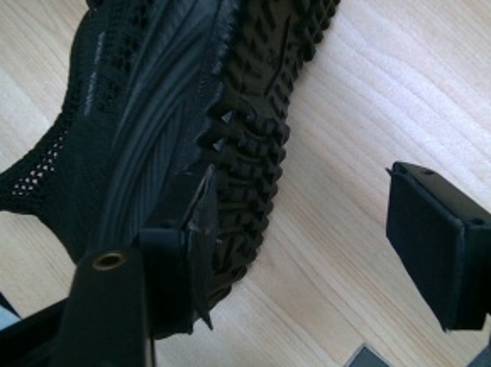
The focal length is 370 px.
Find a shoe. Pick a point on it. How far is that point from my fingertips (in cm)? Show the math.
Where the fingertips would meet: at (301, 185), depth ≈ 11.2 cm
Shoe: at (198, 32), depth ≈ 11.9 cm
Forward = object depth - fingertip depth = 11.9 - 11.2 = 0.7 cm
Right of the fingertips ≈ -3.2 cm
Down from the fingertips ≈ -4.9 cm
Straight-line distance = √(forward² + right² + down²) = √(0.7² + (-3.2)² + (-4.9)²) = 5.9 cm
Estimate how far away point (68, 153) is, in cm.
15.6
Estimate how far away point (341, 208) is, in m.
0.192
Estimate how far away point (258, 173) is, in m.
0.157
